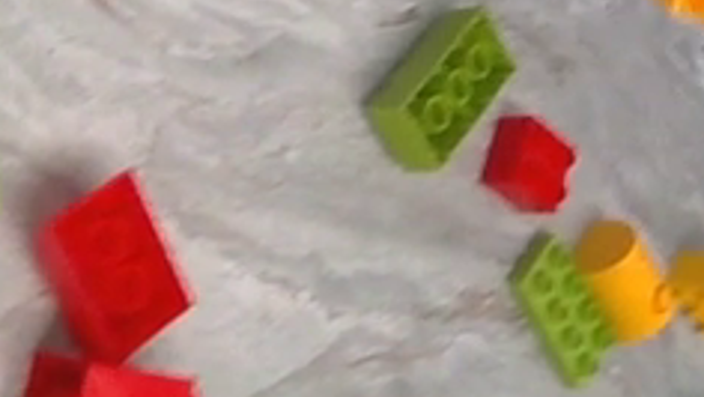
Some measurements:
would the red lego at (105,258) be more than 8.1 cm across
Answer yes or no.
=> no
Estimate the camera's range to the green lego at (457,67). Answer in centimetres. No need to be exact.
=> 45 cm
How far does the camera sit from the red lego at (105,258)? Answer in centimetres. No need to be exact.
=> 34 cm
